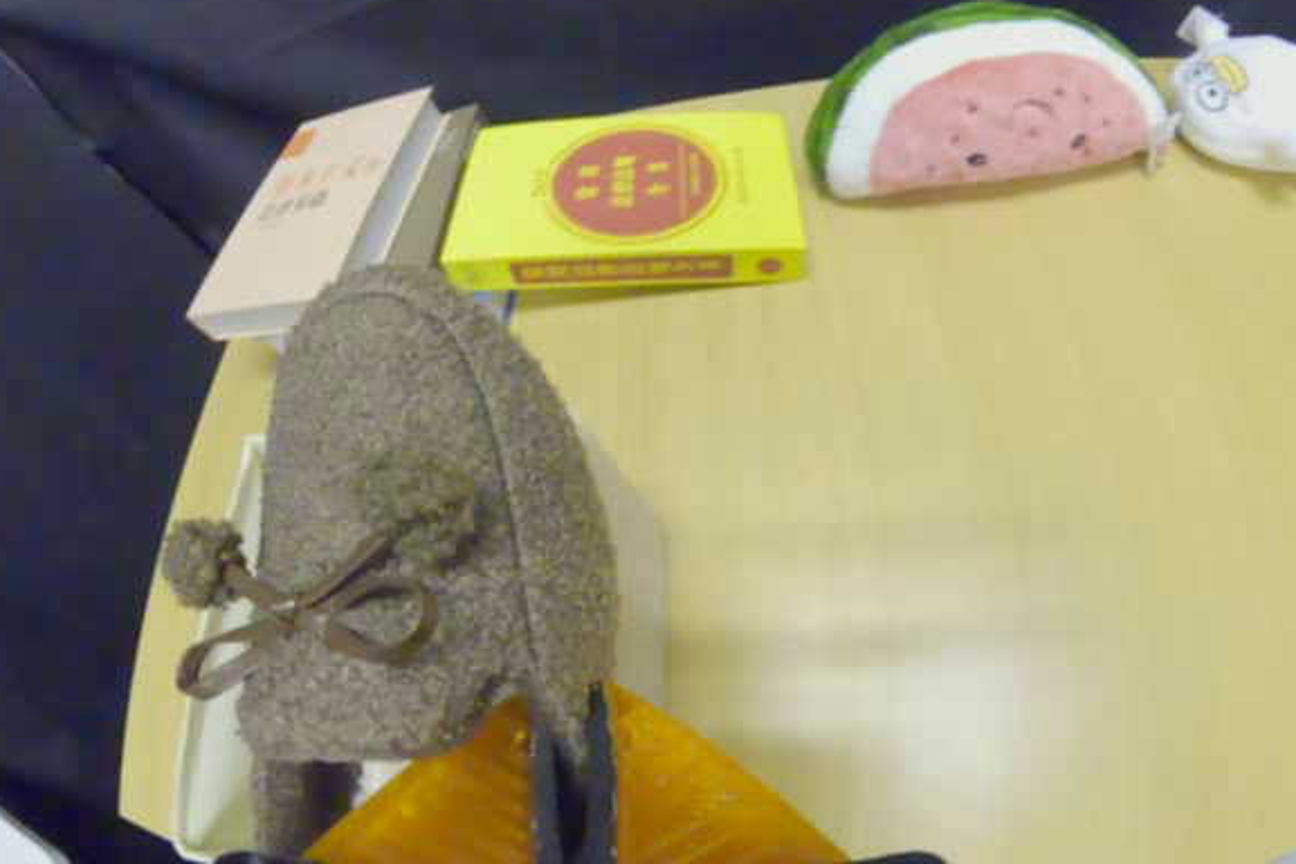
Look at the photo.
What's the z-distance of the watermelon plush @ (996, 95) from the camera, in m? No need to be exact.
Close to 0.43 m.
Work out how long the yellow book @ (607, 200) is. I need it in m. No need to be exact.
I'd say 0.27 m.
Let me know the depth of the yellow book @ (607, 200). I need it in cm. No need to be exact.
The yellow book @ (607, 200) sits about 53 cm away.
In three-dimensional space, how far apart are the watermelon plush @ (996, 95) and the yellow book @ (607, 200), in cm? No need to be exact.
It's about 31 cm.
